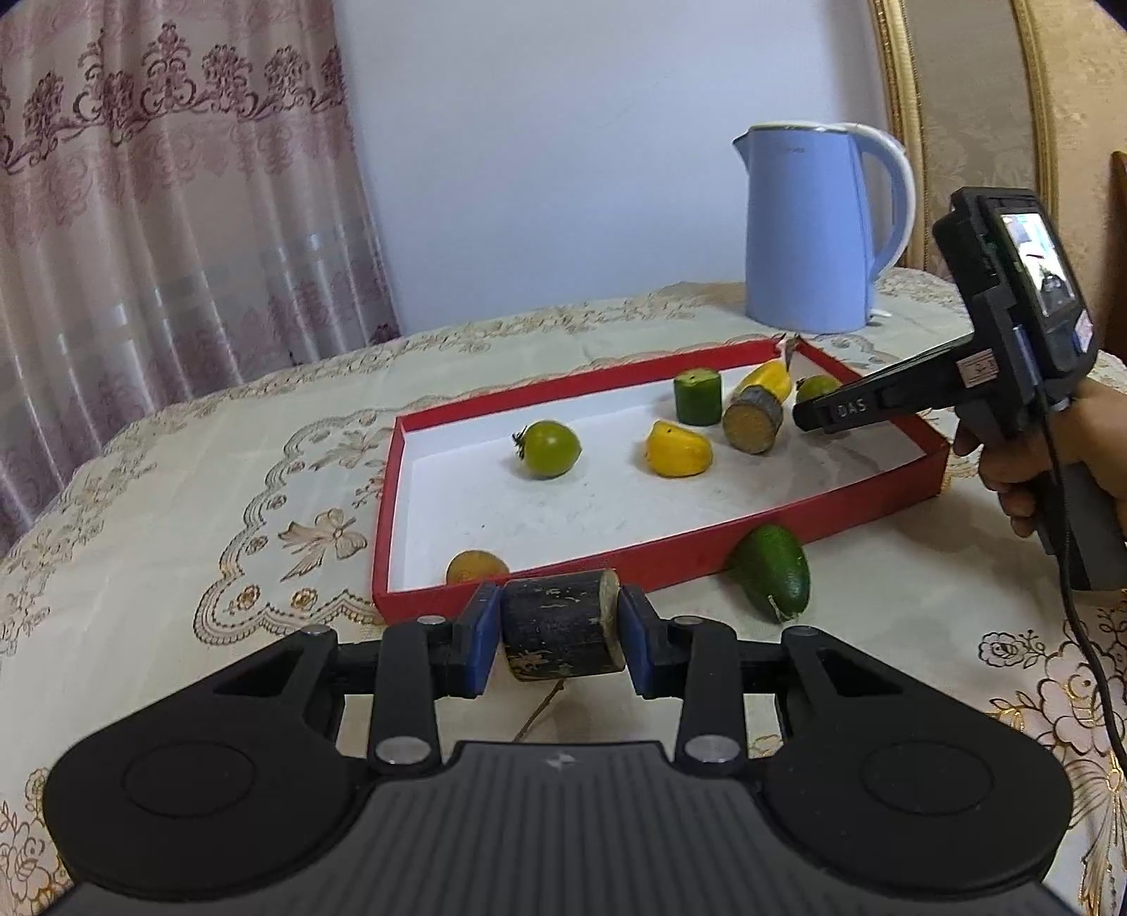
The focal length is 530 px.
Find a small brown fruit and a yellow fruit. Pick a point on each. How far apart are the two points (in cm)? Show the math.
Small brown fruit: pixel (477, 566), depth ≈ 23.0 cm
Yellow fruit: pixel (678, 447), depth ≈ 30.3 cm
Gap in the image plane ≈ 11.9 cm
Depth gap = 30.3 - 23.0 = 7.3 cm
Distance = √(gap in the image plane² + depth gap²) = √(11.9² + 7.3²) = 14.0 cm
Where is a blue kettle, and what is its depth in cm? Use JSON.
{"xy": [811, 225], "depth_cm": 45.9}
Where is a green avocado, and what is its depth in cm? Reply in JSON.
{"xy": [772, 571], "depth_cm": 20.7}
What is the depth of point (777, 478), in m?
0.296
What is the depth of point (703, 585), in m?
0.236
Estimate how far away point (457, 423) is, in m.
0.374
